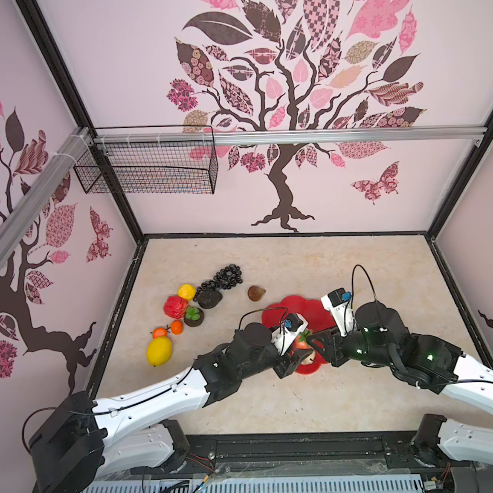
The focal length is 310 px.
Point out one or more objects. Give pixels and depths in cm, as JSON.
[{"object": "dark grape bunch", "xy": [230, 276], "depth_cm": 105.8}, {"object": "dark avocado", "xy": [208, 299], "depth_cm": 98.5}, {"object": "brown green fig", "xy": [254, 293], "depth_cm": 101.6}, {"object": "black wire basket", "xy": [108, 168], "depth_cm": 100.2}, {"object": "small yellow fruit", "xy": [187, 291], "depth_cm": 101.1}]
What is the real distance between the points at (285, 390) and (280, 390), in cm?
1.4
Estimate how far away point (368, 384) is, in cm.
86.8
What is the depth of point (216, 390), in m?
0.557
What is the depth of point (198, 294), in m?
1.028
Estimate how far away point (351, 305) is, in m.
0.620
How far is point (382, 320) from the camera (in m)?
0.501
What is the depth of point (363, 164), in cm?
106.0
